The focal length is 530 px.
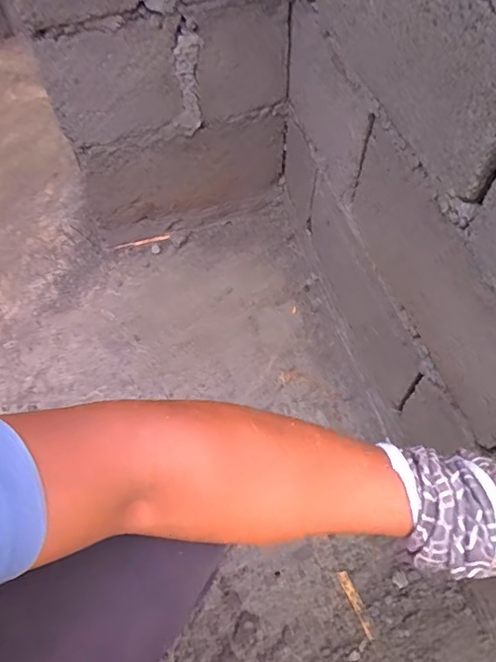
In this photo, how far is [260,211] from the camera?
3.891ft

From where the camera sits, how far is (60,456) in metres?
0.290

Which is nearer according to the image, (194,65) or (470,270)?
(470,270)

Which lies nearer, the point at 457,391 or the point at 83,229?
the point at 457,391

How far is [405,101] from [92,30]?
1.450ft

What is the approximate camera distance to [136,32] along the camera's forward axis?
0.796 metres

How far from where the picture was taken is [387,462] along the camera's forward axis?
369 millimetres

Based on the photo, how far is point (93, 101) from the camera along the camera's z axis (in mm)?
825

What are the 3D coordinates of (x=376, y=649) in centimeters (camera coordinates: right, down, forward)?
(18.5, 45.8, 75.9)

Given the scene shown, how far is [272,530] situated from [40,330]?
81.9 cm

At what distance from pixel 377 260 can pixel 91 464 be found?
0.603 metres

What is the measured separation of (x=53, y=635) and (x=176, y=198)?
86.2 cm

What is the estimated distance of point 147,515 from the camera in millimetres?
315

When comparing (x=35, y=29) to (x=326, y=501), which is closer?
(x=326, y=501)

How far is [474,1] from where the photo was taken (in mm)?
461

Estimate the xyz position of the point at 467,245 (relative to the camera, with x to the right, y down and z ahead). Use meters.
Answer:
(0.232, -0.090, 0.559)

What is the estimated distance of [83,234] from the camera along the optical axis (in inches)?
44.58

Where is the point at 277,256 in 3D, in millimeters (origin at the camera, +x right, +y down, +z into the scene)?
(63, -160, 1133)

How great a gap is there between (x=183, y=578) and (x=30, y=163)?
3.693 ft

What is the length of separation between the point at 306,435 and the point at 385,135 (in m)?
0.478

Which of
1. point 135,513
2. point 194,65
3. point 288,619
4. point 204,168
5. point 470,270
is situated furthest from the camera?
point 204,168

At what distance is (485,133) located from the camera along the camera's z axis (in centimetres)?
48.4

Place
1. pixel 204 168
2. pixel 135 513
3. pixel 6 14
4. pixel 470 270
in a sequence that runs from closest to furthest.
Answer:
pixel 135 513
pixel 470 270
pixel 204 168
pixel 6 14
